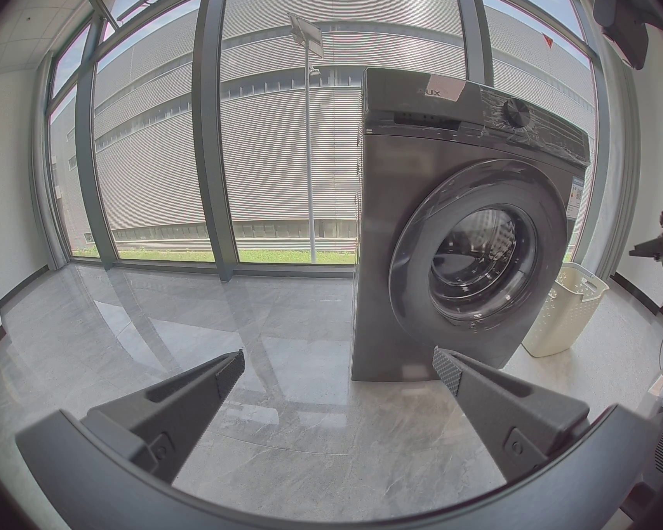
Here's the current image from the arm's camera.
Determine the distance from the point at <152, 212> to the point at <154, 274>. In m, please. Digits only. 0.482
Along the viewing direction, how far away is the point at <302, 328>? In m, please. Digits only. 0.876
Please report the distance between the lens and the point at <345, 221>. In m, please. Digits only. 1.157
